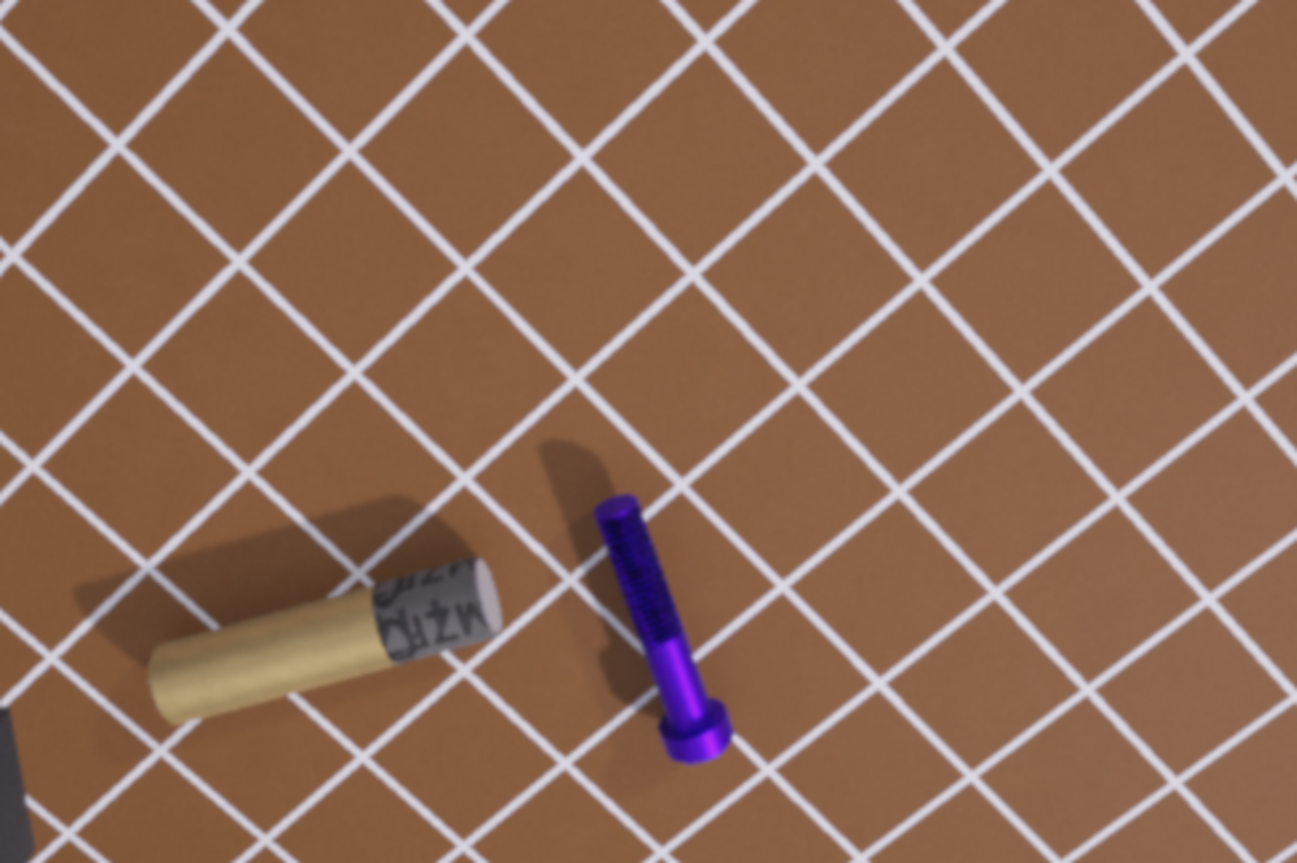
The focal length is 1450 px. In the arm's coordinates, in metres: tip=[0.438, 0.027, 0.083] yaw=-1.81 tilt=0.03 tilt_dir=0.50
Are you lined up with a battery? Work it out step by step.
Battery: pixel (326, 640)
Going straight down, the gripper lands at: (669, 426)
Offset right in the picture ≈ -0.044 m
Offset up in the picture ≈ -0.024 m
Picture right, in the arm's axes = (cos(yaw), sin(yaw)) = (cos(-1.81), sin(-1.81)) = (-0.237, -0.972)
Picture up, in the arm's axes = (-sin(yaw), cos(yaw)) = (0.972, -0.237)
Move = offset right × picture right + offset up × picture up = -0.044 × (-0.237, -0.972) + (-0.024) × (0.972, -0.237) = (-0.013, 0.048) m
Goal = tip + move = (0.438, 0.027) + (-0.013, 0.048) = (0.425, 0.075) m
Distance to move = √((-0.013)² + 0.048²) = 0.050 m
Lined up (within 0.02 m)? 0.050 ≥ 0.02, so no
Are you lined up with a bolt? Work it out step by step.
Bolt: pixel (661, 638)
Going straight down, the gripper lands at: (669, 426)
Offset right in the picture ≈ -0.002 m
Offset up in the picture ≈ -0.026 m
Picture right, in the arm's axes = (cos(yaw), sin(yaw)) = (cos(-1.81), sin(-1.81)) = (-0.237, -0.972)
Picture up, in the arm's axes = (-sin(yaw), cos(yaw)) = (0.972, -0.237)
Move = offset right × picture right + offset up × picture up = -0.002 × (-0.237, -0.972) + (-0.026) × (0.972, -0.237) = (-0.025, 0.008) m
Goal = tip + move = (0.438, 0.027) + (-0.025, 0.008) = (0.413, 0.035) m
Distance to move = √((-0.025)² + 0.008²) = 0.026 m
Lined up (within 0.02 m)? 0.026 ≥ 0.02, so no
